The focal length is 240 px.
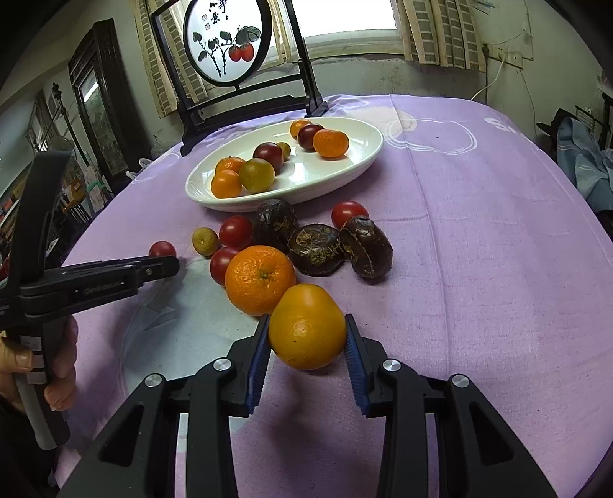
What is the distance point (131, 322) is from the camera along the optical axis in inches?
6.94

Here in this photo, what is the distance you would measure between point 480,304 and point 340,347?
0.325 feet

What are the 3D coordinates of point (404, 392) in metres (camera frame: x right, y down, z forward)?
(0.031, 0.042, 0.062)

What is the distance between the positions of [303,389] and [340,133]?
0.880 ft

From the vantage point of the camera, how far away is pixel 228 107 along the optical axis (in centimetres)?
103.8

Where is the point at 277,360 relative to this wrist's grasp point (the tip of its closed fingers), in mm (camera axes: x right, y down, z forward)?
(-19, 24, 4)

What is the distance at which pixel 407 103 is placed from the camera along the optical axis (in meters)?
0.39

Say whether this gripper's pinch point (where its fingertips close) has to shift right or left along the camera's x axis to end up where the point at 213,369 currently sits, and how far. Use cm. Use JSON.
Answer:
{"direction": "left", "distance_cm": 3.5}

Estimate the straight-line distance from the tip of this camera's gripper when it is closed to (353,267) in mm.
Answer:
50

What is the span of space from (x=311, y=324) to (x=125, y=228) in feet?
1.25

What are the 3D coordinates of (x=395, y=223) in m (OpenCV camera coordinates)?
(0.074, -0.031, 0.189)

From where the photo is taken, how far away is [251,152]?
346 millimetres

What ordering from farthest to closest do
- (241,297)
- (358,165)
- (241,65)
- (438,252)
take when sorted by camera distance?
(241,65) > (358,165) > (438,252) > (241,297)

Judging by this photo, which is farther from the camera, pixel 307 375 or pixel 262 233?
pixel 262 233

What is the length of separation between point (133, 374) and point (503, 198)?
378mm

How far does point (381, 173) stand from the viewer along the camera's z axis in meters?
0.24

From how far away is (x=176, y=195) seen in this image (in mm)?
328

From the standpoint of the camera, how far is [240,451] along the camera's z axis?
0.10 meters

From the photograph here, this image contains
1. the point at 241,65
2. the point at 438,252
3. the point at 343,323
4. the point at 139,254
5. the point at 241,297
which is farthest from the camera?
the point at 241,65

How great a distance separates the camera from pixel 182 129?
1.18 metres

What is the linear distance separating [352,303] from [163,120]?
1.69 meters

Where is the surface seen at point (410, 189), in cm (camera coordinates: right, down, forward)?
(10.3, -7.2, 21.4)

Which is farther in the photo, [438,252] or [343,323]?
[438,252]

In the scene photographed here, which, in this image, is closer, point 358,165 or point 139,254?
point 358,165

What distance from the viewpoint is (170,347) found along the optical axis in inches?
5.96

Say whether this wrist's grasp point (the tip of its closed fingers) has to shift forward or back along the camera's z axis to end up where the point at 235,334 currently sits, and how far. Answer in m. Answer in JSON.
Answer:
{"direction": "forward", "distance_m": 0.023}

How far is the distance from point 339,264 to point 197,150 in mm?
481
